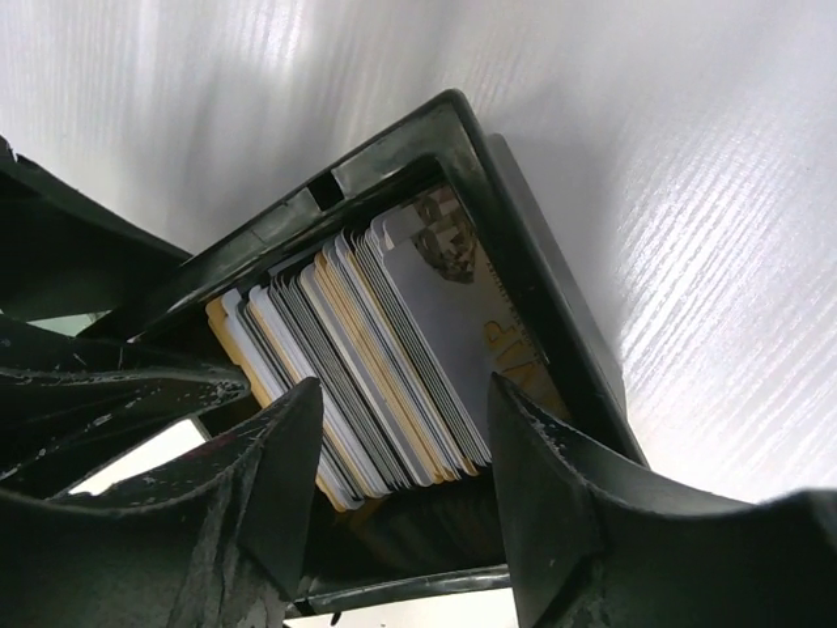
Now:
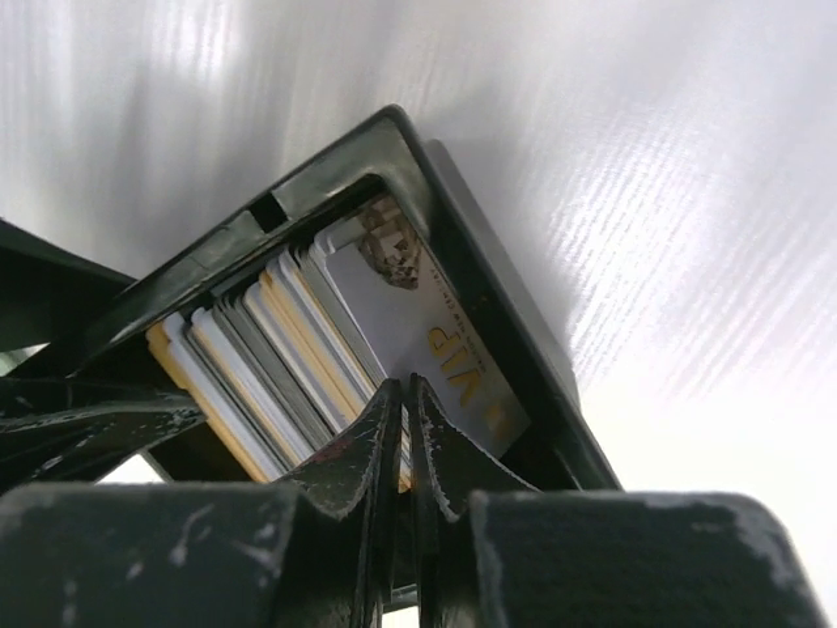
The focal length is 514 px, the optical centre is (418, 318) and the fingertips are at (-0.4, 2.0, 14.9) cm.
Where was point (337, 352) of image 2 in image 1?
[383, 338]
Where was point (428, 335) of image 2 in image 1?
[483, 328]
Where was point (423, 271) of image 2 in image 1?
[478, 265]
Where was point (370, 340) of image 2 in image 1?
[424, 331]
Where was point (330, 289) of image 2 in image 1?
[383, 277]
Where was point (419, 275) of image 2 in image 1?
[474, 269]
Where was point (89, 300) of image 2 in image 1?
[152, 270]
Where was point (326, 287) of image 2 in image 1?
[379, 274]
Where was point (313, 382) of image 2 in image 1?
[358, 366]
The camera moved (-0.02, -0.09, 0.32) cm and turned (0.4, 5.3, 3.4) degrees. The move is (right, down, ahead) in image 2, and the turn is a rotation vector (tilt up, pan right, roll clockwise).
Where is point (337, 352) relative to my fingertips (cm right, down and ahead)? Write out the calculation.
In image 1: (383, 338)
Lens distortion: small
Without the rotation = (383, 338) rotated by (-0.4, -5.3, -3.4) degrees = (336, 345)
Shift in y = 345 - 352 = -7 px, too small to triangulate
Depth by eye ≈ 15.3 cm
Right of the camera = (x - centre x) · depth / focal length = (337 - 418) · 15.3 / 514 = -2.4 cm
Down from the camera = (y - centre y) · depth / focal length = (352 - 318) · 15.3 / 514 = 1.0 cm
Offset = (right, down, depth) - fingertips = (-2.4, 1.0, 15.3) - (-0.4, 2.0, 14.9) = (-2.0, -1.0, 0.4) cm
Would the fingertips close on that exact spot? maybe
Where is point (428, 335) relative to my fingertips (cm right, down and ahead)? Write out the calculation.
In image 1: (483, 328)
Lens distortion: small
Without the rotation = (483, 328) rotated by (-0.4, -5.3, -3.4) degrees = (436, 329)
Shift in x = 436 - 428 = 8 px, too small to triangulate
Depth by eye ≈ 15.1 cm
Right of the camera = (x - centre x) · depth / focal length = (428 - 418) · 15.1 / 514 = 0.3 cm
Down from the camera = (y - centre y) · depth / focal length = (335 - 318) · 15.1 / 514 = 0.5 cm
Offset = (right, down, depth) - fingertips = (0.3, 0.5, 15.1) - (-0.4, 2.0, 14.9) = (0.7, -1.5, 0.2) cm
Would the fingertips close on that exact spot? maybe
